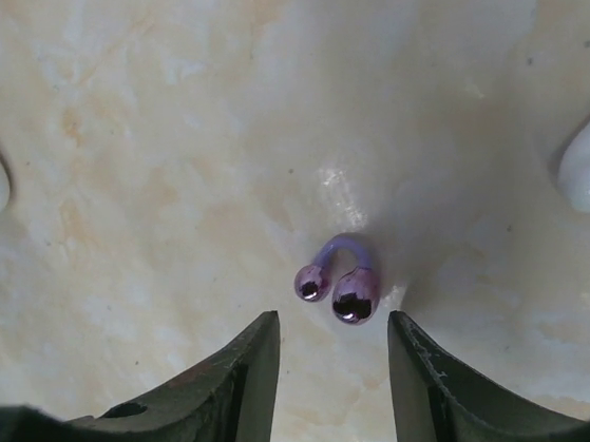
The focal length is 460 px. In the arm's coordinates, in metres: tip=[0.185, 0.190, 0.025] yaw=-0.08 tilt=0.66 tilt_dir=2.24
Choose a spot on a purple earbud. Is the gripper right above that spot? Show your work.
Purple earbud: at (357, 289)
Going straight down, the gripper lands at: (334, 319)
Error right in the image: about 0.007 m
Error up in the image: about 0.012 m
Image right, in the arm's axes = (cos(yaw), sin(yaw)) = (cos(-0.08), sin(-0.08)) = (0.997, -0.080)
Image up, in the arm's axes = (-sin(yaw), cos(yaw)) = (0.080, 0.997)
Move = error right * image right + error up * image up = 0.007 * (0.997, -0.080) + 0.012 * (0.080, 0.997) = (0.008, 0.011) m
New position = tip + move = (0.185, 0.190) + (0.008, 0.011) = (0.193, 0.201) m
Length of the move = sqrt(0.008^2 + 0.011^2) = 0.014 m
Lined up (within 0.02 m)? 0.014 < 0.02, so yes
